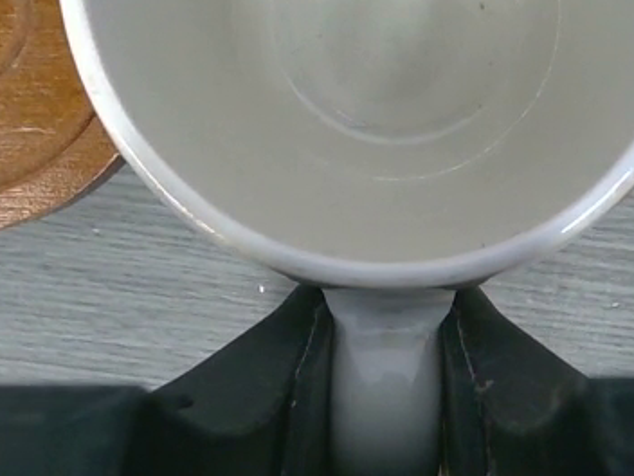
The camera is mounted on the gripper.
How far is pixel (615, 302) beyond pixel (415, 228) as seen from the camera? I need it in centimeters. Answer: 7.7 cm
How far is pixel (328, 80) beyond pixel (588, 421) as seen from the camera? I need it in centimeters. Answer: 11.5 cm
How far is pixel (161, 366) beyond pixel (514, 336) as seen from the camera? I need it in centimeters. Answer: 9.9 cm
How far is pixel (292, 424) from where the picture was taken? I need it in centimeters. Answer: 8.5 cm
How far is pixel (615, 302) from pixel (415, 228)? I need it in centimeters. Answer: 10.3 cm
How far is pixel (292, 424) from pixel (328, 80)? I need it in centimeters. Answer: 9.0 cm
